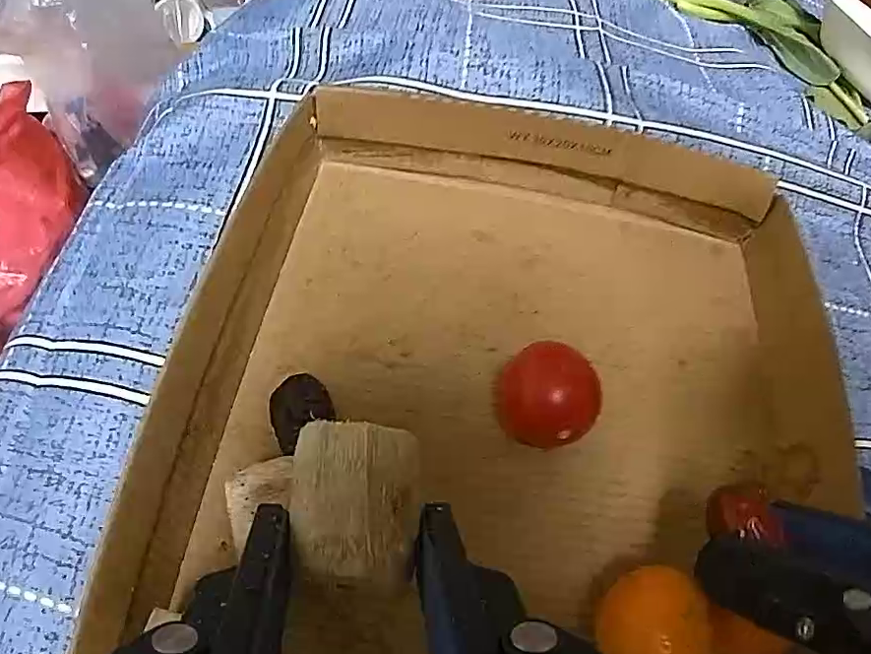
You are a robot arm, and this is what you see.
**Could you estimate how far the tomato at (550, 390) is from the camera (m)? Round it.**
0.16 meters.

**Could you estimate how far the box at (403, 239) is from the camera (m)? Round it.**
0.23 meters.

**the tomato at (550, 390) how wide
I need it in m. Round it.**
0.03 meters.

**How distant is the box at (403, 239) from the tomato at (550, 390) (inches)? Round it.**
4 inches.

